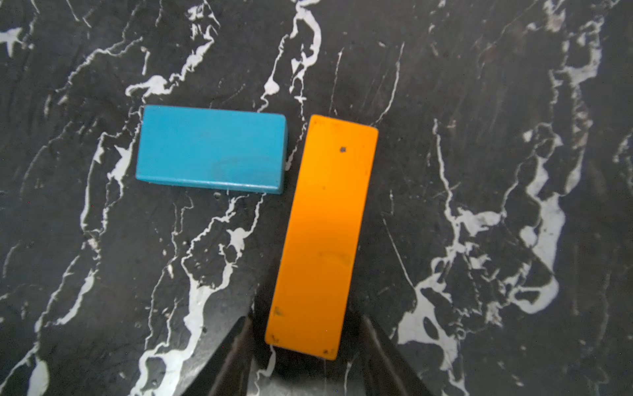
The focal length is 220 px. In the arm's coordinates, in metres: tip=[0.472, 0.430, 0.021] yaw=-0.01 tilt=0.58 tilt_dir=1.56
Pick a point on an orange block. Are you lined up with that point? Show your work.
Orange block: pixel (308, 306)
Going straight down, the gripper lands at: (308, 327)
Offset right in the picture ~ 0.000 m
Offset up in the picture ~ 0.013 m
Picture right, in the arm's axes = (cos(yaw), sin(yaw)) = (cos(-0.01), sin(-0.01)) = (1.000, -0.010)
Picture up, in the arm's axes = (-sin(yaw), cos(yaw)) = (0.010, 1.000)
Move = offset right * picture right + offset up * picture up = 0.000 * (1.000, -0.010) + 0.013 * (0.010, 1.000) = (0.000, 0.013) m
Goal = tip + move = (0.472, 0.430) + (0.000, 0.013) = (0.472, 0.443) m
Length of the move = sqrt(0.000**2 + 0.013**2) = 0.013 m
Lined up (within 0.02 m)? 0.013 < 0.02, so yes
